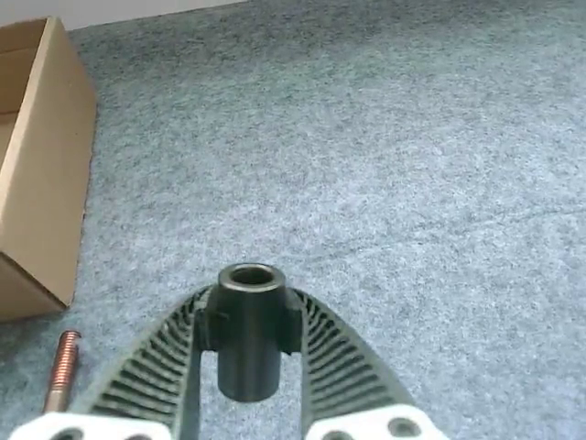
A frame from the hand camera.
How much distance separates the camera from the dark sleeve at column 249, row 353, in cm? 11.4
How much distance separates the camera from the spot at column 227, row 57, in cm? 34.6
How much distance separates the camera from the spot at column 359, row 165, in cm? 26.6
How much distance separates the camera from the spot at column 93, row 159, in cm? 28.7
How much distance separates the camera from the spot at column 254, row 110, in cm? 30.4
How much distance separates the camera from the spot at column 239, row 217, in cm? 24.8
